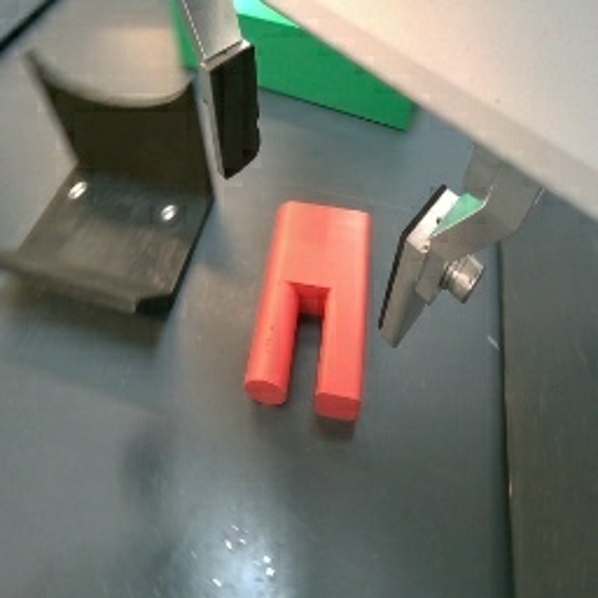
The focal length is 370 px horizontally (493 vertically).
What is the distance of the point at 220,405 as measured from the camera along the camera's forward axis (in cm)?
21.0

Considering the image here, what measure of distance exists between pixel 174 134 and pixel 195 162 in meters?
0.020

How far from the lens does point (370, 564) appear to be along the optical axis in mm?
174

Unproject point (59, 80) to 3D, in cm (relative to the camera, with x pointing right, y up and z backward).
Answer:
(-15.8, 11.2, -24.6)

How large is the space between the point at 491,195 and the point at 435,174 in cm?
21.8

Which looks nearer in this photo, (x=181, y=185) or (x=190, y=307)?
(x=190, y=307)

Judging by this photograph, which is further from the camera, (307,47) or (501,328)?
(307,47)

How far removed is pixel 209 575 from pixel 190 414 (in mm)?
64

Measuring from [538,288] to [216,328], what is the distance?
0.195 m

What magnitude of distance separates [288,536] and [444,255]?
0.429 ft

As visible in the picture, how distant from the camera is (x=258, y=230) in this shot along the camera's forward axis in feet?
0.879

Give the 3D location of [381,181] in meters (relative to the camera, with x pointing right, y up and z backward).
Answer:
(0.071, 0.070, -0.287)

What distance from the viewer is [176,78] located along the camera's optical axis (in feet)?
1.170

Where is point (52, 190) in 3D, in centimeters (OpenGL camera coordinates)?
(-19.3, 6.6, -29.2)

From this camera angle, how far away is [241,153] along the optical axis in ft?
0.553

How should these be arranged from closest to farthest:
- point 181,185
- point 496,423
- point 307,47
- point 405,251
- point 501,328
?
point 405,251 < point 496,423 < point 501,328 < point 181,185 < point 307,47

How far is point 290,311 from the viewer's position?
0.698 feet

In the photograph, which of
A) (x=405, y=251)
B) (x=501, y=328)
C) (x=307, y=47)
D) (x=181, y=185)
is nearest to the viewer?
(x=405, y=251)

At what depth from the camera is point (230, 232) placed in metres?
0.267

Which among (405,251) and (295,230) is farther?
(295,230)

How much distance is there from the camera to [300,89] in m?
0.330

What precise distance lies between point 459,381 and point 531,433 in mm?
41

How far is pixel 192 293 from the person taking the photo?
0.245 metres
